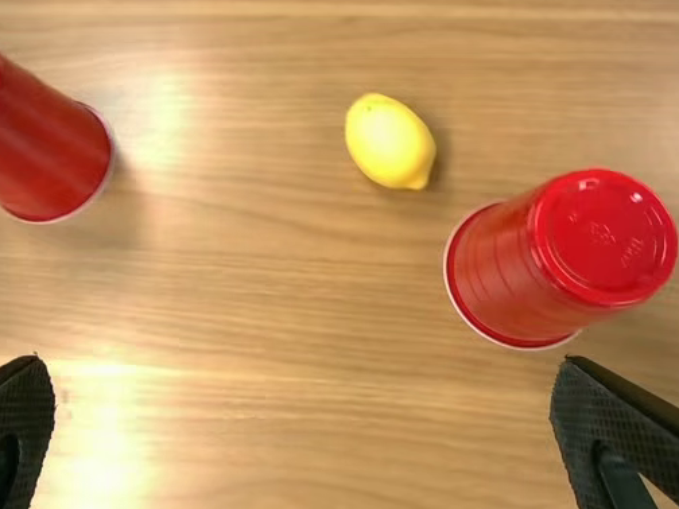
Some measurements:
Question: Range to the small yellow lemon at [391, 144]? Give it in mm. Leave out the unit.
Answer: 319

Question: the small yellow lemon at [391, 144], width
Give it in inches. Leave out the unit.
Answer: 2.3

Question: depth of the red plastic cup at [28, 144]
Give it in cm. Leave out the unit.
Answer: 30.9

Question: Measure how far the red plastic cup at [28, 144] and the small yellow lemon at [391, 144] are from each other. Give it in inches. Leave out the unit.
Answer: 8.5

